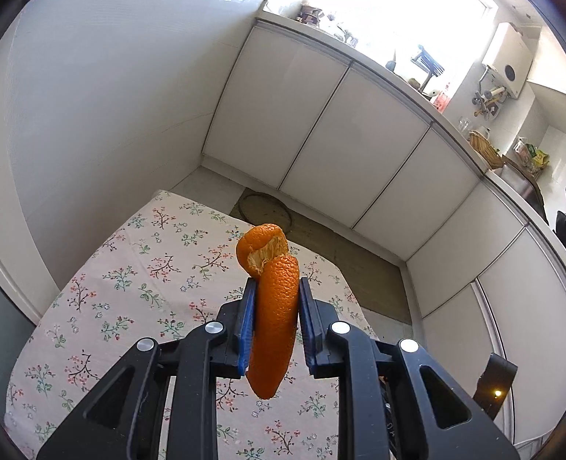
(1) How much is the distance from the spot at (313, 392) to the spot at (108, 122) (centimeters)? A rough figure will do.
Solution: 62
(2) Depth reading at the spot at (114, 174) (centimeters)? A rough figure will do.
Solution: 43
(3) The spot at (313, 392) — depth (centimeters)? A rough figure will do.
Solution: 29
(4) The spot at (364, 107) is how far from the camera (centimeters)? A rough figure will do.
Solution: 73
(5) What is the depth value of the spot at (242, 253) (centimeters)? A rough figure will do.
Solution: 11
